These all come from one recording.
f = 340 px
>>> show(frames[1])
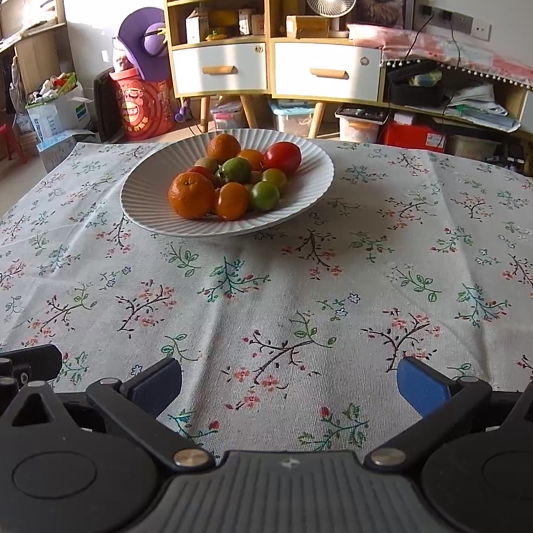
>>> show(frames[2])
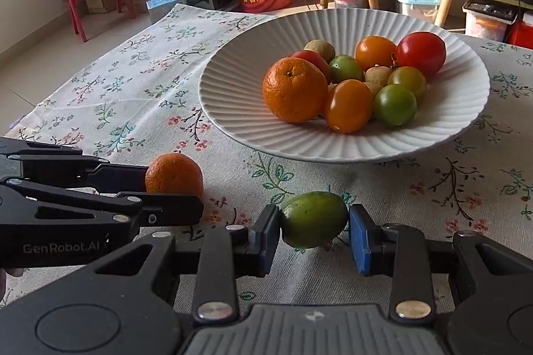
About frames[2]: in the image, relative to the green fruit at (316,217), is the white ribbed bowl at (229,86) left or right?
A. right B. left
B
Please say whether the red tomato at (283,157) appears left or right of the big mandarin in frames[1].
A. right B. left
A
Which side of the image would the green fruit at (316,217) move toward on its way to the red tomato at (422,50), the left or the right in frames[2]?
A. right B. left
A
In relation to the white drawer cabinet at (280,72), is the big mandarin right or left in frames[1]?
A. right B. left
B
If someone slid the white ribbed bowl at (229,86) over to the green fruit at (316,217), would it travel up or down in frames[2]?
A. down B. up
A
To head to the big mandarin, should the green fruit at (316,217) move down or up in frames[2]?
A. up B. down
A
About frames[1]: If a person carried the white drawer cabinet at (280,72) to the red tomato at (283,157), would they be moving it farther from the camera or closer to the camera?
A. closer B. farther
A
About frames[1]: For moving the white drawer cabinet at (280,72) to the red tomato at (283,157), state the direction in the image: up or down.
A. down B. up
A
